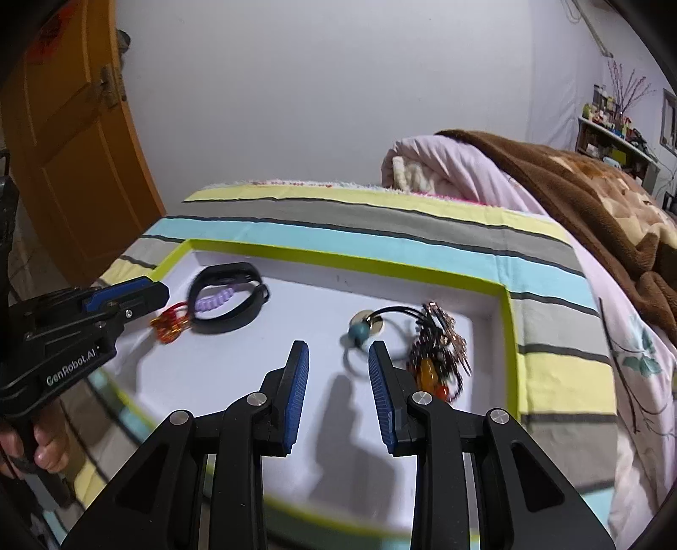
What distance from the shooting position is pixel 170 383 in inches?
5.91

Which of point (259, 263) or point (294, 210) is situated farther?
point (294, 210)

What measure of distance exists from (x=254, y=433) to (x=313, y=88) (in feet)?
4.02

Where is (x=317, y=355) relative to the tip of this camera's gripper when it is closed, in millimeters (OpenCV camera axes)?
(-13, 9, 33)

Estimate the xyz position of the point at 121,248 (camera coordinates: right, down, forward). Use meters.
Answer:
(-1.007, -0.164, 0.904)

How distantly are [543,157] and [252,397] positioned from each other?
0.67 metres

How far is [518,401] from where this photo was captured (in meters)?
0.09

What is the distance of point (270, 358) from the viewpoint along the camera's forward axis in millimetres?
162

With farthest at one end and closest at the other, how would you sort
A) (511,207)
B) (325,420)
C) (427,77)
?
(427,77), (511,207), (325,420)

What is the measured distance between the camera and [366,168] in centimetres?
121.1

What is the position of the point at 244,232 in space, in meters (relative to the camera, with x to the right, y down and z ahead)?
(-0.104, -0.058, 0.279)

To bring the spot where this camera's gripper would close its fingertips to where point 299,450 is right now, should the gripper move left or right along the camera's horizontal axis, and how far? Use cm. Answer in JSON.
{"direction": "left", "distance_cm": 2.1}

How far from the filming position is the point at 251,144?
1.04 meters

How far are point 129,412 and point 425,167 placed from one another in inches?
23.94

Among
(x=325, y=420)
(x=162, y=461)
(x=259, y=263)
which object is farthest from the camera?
(x=259, y=263)

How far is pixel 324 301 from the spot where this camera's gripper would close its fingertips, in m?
0.07

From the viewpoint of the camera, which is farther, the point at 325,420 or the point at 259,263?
the point at 259,263

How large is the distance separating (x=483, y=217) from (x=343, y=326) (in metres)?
0.21

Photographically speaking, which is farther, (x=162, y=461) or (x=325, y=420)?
(x=325, y=420)

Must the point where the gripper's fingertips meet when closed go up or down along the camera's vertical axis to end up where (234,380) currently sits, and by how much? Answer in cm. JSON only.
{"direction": "down", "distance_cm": 2.6}

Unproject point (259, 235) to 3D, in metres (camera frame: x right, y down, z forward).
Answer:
(-0.084, -0.052, 0.269)

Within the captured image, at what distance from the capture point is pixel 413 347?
14.4 cm

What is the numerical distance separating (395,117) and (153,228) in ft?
3.77

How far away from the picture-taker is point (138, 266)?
26.2 cm

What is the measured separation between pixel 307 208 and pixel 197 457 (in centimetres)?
27.7

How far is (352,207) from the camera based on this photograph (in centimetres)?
28.6

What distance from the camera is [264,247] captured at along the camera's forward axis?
20.1 cm
